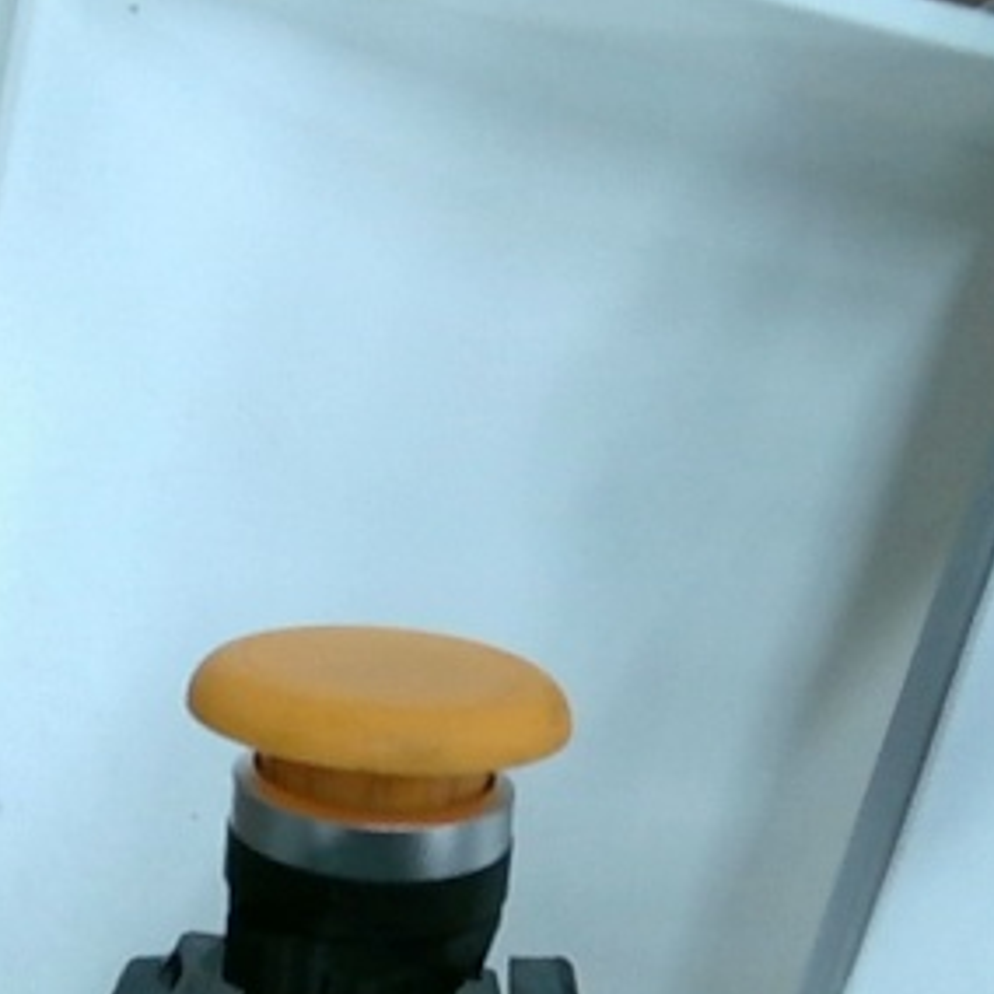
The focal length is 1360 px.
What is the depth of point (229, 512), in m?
0.241
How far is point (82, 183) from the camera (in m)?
0.229
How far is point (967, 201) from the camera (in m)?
0.220
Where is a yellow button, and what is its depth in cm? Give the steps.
Location: (351, 701)
Opposite edges: (190, 697), (564, 707)
Size in pixels = √((564 - 190)² + (707 - 697)²) = 374 px
Physical size ≈ 3.9 cm
Depth = focal length × physical size / size in pixels = 1360 × 3.9 / 374 = 14.2 cm
